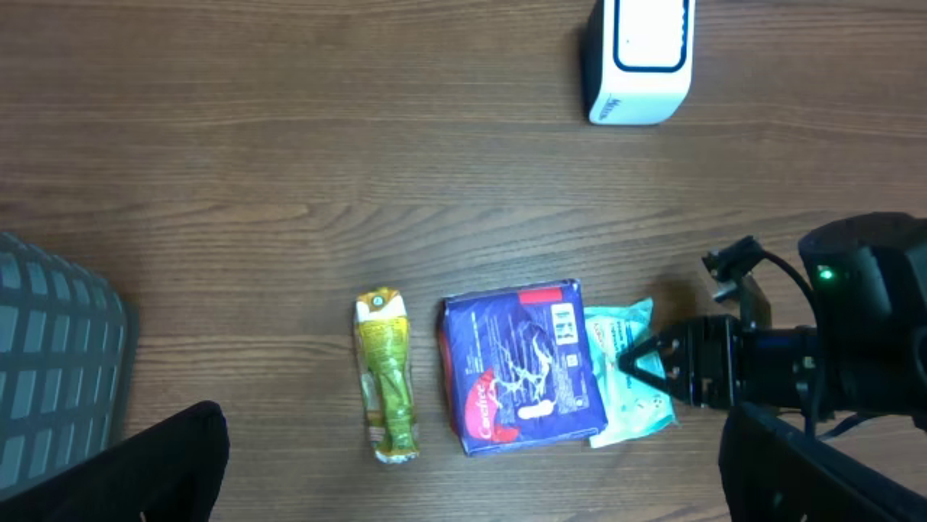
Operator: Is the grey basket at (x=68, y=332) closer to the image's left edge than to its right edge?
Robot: yes
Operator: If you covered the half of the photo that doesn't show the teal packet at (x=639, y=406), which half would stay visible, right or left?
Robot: right
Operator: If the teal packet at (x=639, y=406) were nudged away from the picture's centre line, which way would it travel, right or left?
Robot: right
